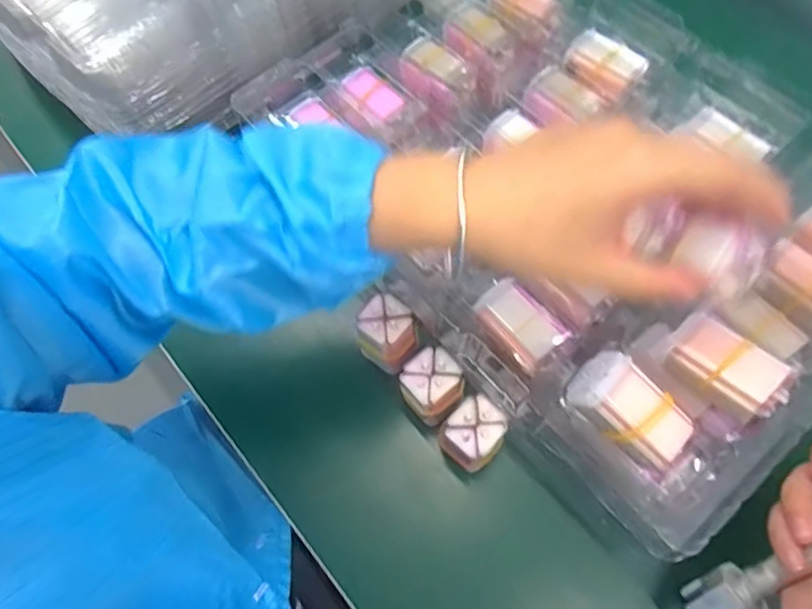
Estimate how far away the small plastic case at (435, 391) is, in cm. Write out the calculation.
Endpoints: (408, 361), (451, 410)
True size ≈ 4.3 cm
Apparent size = sqrt((451 - 408)^2 + (410 - 361)^2) = 65 px
Focal length ≈ 570 px
Distance = focal length * true size / apparent size = 570 * 4.3 / 65 = 37.7 cm
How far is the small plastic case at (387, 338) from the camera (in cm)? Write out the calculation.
Endpoints: (360, 311), (413, 352)
True size ≈ 4.6 cm
Apparent size = sqrt((413 - 360)^2 + (352 - 311)^2) = 67 px
Distance = focal length * true size / apparent size = 570 * 4.6 / 67 = 39.1 cm
